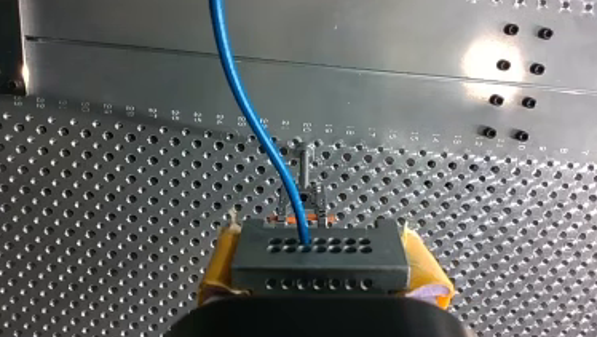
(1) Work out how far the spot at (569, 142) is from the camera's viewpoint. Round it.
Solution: 0.44 m.
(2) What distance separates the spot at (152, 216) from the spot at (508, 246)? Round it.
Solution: 0.35 m.
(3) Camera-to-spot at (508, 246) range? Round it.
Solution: 0.47 m.
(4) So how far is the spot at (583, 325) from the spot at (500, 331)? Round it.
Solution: 0.09 m.
